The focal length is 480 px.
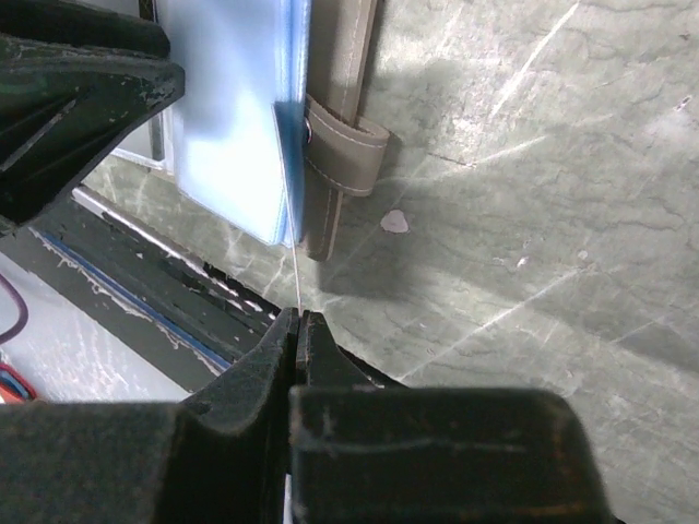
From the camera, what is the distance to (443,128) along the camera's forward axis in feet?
0.46

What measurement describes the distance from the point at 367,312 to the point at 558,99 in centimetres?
10.6

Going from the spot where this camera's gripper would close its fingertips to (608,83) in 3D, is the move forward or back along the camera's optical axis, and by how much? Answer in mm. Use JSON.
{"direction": "back", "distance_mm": 33}

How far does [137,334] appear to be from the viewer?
12.38 inches

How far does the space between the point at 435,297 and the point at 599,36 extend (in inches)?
3.68

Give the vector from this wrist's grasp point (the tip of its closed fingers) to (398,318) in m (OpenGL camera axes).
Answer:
(0.033, -0.004, -0.039)

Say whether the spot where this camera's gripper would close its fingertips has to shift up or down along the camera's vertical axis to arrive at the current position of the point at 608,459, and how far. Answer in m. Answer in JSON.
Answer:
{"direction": "down", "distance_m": 0.050}

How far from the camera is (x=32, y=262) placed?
360 millimetres

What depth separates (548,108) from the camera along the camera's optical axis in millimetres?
125

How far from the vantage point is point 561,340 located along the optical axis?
155mm

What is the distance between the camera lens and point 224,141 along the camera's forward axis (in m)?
0.17

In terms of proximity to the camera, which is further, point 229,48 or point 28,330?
point 28,330

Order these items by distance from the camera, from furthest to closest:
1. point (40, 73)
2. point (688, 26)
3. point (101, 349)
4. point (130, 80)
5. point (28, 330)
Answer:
point (28, 330)
point (101, 349)
point (130, 80)
point (40, 73)
point (688, 26)

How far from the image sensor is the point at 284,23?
13.6 centimetres

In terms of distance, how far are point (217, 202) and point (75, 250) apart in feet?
0.60

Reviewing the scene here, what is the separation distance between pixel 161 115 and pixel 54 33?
4.9cm

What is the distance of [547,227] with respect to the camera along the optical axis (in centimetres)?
14.0

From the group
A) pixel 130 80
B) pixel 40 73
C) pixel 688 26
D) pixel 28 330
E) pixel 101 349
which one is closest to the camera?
pixel 688 26

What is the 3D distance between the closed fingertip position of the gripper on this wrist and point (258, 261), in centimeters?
7.6

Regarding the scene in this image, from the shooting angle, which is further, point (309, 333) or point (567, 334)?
point (567, 334)

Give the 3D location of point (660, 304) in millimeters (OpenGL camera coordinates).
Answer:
(85, -12, -134)

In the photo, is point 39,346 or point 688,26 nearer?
point 688,26

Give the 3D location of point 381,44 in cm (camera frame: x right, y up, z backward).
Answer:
(0.9, 6.4, -13.9)

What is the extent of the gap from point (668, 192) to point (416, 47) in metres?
0.07

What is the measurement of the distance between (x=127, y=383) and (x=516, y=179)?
1.157 feet

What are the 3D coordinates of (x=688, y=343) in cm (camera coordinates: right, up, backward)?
(9.3, -2.2, -13.5)

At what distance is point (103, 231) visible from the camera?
28.4 centimetres
